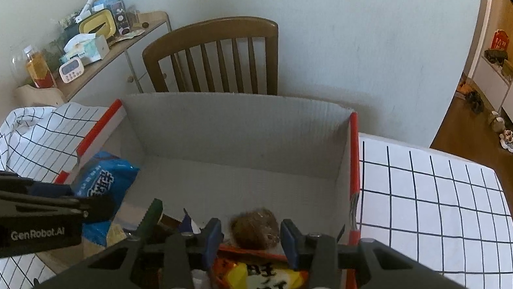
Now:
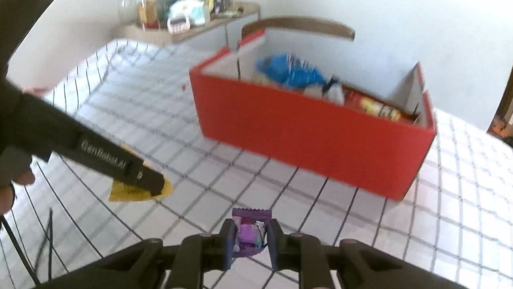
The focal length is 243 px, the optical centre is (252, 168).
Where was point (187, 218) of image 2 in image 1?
out of view
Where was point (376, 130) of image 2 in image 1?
out of view
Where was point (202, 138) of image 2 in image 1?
hidden
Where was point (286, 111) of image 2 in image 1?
out of view
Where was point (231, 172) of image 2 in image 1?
out of view
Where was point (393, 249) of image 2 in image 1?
out of view
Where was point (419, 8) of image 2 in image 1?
out of view
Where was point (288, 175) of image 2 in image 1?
out of view
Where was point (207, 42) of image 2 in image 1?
[107, 80]
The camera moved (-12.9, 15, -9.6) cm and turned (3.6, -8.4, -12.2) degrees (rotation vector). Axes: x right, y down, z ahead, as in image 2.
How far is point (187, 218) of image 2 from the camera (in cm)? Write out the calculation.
In image 1: out of view, so can't triangulate
Depth by eye ≈ 25.3 cm
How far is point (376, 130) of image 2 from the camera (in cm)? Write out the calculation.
In image 1: out of view, so can't triangulate
Depth by eye ≈ 19.9 cm
